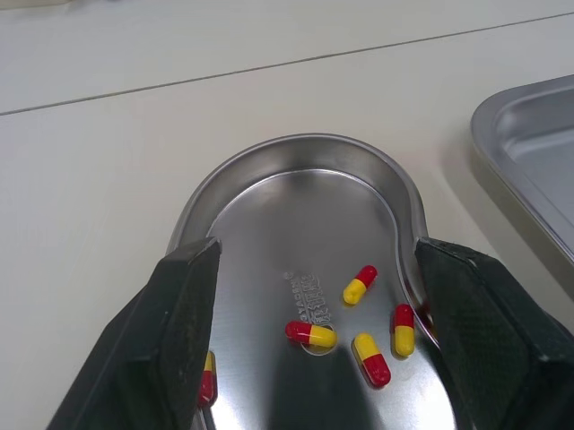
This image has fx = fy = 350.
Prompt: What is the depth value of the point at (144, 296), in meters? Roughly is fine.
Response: 0.07 m.

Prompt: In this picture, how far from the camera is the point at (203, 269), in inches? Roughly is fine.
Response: 3 in.

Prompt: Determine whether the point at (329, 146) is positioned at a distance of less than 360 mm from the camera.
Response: Yep.

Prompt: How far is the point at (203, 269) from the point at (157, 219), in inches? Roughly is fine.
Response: 4 in.

